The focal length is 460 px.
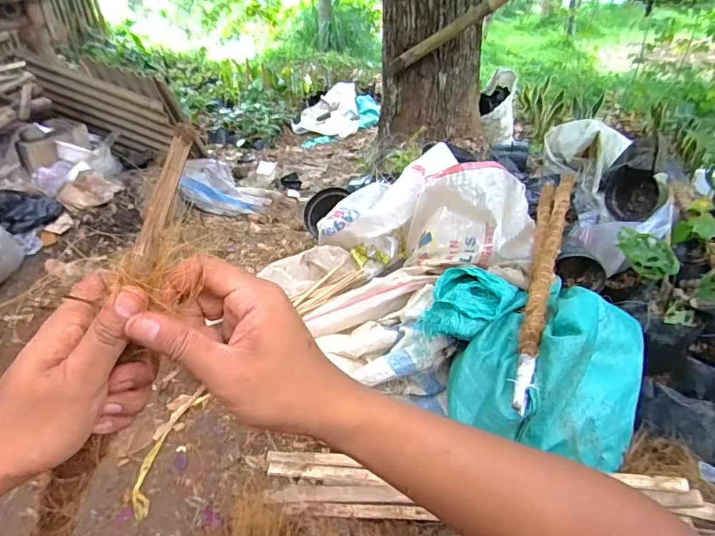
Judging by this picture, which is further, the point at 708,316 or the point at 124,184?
the point at 124,184

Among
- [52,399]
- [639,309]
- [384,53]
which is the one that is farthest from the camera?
[384,53]

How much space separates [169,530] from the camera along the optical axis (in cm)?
78.9

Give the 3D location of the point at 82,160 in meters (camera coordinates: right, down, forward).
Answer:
(-1.120, -0.440, 1.854)

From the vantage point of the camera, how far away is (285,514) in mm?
777

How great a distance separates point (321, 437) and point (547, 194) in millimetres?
991

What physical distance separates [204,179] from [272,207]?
0.334 m

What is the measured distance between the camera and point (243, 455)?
901 mm

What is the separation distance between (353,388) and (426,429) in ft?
0.166

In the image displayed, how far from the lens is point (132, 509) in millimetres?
824

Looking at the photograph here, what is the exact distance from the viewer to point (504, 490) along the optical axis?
0.269m

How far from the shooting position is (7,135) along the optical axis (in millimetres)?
1910

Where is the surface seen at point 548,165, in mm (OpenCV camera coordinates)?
(529, -286, 1262)

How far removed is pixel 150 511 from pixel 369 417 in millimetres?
750

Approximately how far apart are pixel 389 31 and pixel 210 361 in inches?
72.44

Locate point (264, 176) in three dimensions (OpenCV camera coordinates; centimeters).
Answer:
(-58.8, -57.9, 287.7)

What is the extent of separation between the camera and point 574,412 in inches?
29.63

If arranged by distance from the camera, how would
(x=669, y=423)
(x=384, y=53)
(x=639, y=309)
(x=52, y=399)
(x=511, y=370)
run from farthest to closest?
(x=384, y=53)
(x=639, y=309)
(x=669, y=423)
(x=511, y=370)
(x=52, y=399)

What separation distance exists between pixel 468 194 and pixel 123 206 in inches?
57.03

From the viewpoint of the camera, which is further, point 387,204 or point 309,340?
point 387,204

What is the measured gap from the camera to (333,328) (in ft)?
2.944

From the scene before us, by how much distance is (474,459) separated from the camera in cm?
27.3

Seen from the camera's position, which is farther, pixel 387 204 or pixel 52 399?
pixel 387 204
